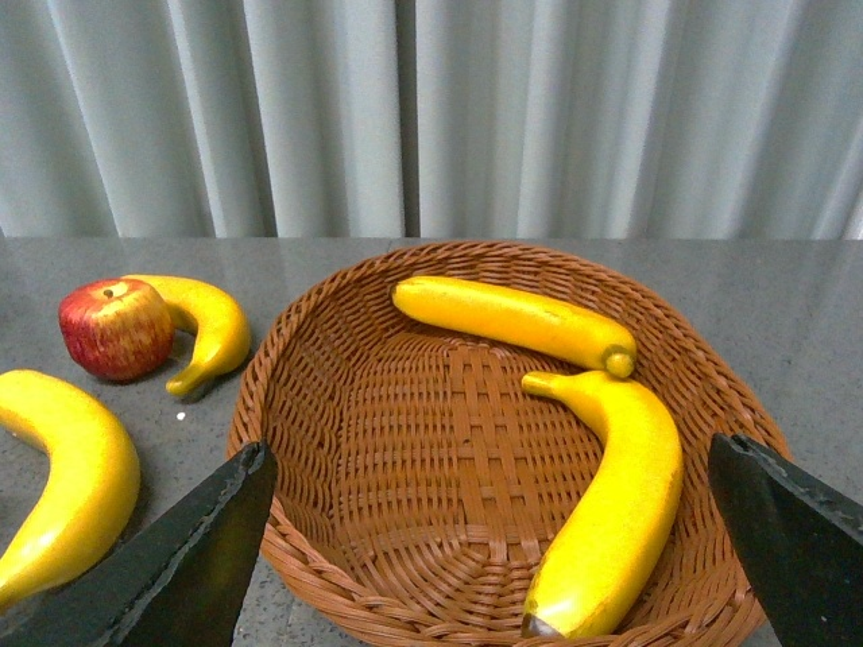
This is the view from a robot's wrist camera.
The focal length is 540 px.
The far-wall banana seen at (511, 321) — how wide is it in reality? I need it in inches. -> That'd be about 1.5 inches.
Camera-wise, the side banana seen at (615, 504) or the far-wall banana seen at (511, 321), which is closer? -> The side banana is closer.
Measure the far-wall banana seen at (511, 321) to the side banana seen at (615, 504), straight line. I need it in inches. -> Somewhere around 6.7 inches.
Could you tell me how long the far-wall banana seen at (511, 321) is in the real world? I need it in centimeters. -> around 17.6 centimeters
